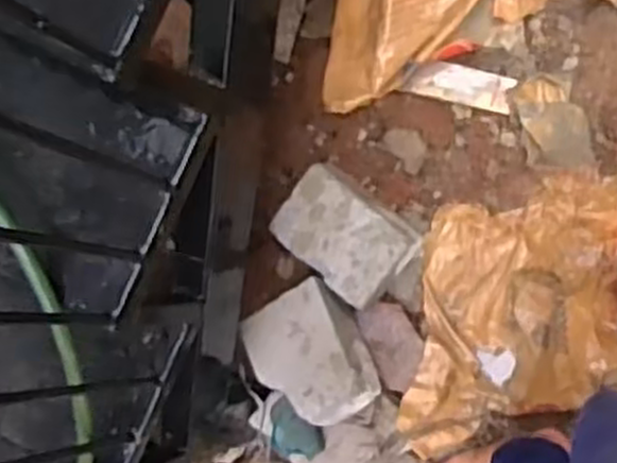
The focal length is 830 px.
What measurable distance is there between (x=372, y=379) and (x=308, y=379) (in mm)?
107

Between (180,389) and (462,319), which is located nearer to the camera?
(180,389)

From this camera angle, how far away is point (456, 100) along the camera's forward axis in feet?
4.291

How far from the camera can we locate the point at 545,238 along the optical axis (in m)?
1.309

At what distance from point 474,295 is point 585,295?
19.1 cm

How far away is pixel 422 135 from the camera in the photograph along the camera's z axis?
4.350 feet

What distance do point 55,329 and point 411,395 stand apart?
0.626 metres

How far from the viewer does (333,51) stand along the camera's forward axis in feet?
4.429

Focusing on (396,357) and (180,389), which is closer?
(180,389)

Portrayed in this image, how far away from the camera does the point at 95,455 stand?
106.1 cm

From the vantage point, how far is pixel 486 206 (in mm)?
1320

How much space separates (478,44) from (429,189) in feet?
0.772

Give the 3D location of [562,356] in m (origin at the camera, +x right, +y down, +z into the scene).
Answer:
(0.383, 0.188, 1.219)

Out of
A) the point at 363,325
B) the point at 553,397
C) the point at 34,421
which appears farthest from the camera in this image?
the point at 363,325

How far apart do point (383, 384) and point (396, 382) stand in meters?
0.021

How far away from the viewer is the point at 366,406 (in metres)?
1.308

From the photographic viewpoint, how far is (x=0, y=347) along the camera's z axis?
1.172 m

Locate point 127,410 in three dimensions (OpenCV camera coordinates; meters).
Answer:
(-0.227, 0.226, 1.067)

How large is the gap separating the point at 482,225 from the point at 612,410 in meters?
0.626

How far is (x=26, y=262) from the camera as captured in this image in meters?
0.888

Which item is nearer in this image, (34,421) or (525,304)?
(34,421)

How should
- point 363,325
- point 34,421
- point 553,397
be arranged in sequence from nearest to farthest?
point 34,421, point 553,397, point 363,325

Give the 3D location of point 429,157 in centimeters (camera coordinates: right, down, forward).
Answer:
(19.3, -11.7, 132.9)
